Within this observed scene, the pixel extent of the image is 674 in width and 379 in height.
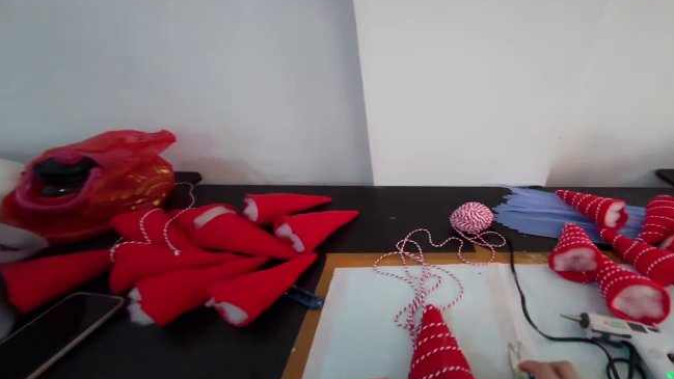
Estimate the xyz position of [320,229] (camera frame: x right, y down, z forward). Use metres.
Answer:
(-0.020, 0.089, 0.607)

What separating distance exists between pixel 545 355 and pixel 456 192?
1.452 feet

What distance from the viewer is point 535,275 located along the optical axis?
0.47 meters

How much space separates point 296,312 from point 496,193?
19.03 inches

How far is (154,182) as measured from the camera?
80.0 centimetres

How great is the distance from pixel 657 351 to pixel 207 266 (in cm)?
61.5

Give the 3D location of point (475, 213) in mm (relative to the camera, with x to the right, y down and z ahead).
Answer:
(251, 62, 560)

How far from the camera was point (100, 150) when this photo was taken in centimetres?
76.3

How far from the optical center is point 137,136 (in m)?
0.83

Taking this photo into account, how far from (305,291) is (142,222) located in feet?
1.03

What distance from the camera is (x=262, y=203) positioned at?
671 millimetres

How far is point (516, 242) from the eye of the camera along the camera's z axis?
1.788 ft

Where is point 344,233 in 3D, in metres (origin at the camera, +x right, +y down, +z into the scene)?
(0.022, 0.111, 0.659)

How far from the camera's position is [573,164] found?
0.70 metres

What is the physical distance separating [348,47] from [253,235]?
46.5 centimetres

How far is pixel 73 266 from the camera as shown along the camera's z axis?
25.15 inches

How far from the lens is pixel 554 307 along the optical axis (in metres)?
0.41
